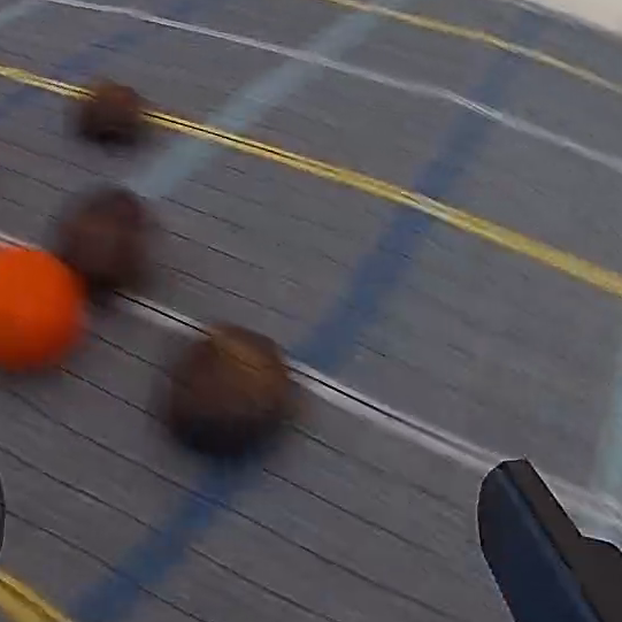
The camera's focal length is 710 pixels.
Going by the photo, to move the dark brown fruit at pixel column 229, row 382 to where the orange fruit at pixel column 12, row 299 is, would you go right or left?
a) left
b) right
a)
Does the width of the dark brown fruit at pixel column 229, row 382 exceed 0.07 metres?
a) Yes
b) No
b)
